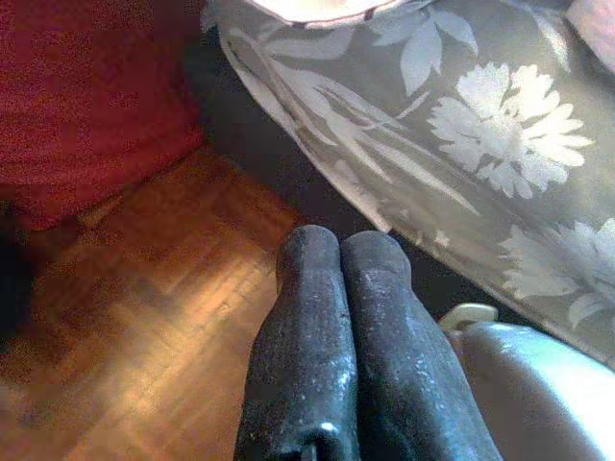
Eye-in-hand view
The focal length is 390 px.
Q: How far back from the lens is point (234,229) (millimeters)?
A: ~660 mm
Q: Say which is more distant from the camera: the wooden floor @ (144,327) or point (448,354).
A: The wooden floor @ (144,327)
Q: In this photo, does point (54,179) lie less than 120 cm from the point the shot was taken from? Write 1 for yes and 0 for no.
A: 1
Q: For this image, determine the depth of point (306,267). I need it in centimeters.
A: ~7.7 cm
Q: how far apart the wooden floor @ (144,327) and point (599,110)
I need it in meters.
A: ~0.616 m
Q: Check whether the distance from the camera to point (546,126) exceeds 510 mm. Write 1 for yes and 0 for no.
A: 0
